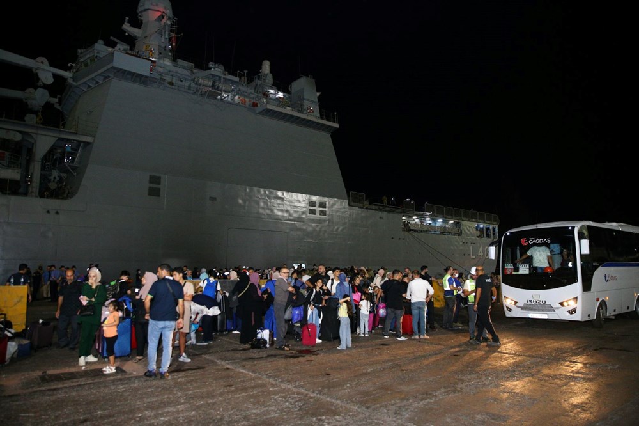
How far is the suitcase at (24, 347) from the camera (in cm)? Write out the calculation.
Opposite edges: (23, 339), (23, 358)
Physical size ~ 33.3 cm
Apparent size = 358 - 339 = 19 px
Focal length ~ 390 px
Depth = focal length * physical size / apparent size = 390 * 33.3 / 19 = 683.5 cm
